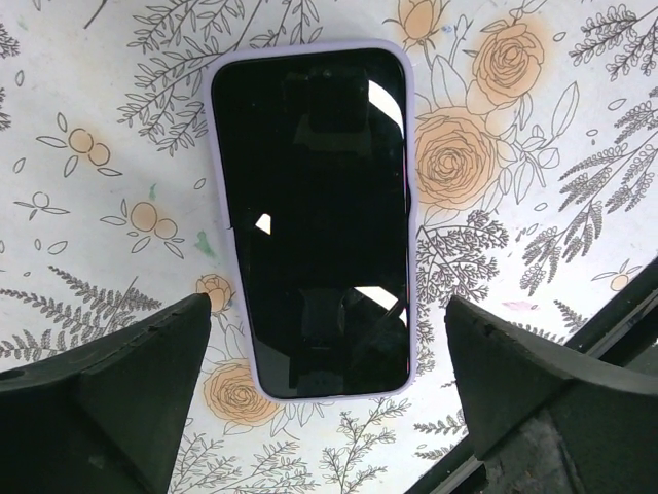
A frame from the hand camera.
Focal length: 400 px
From this photo, how wide is the phone?
A: 5 cm B: 7 cm
Answer: B
What is the length of the phone at its widest or tallest, whichever is longer?
A: 8 cm B: 2 cm C: 15 cm D: 4 cm
Answer: C
How far is the lilac case from where the picture was taken?
A: 3 cm B: 8 cm C: 14 cm D: 5 cm
Answer: C
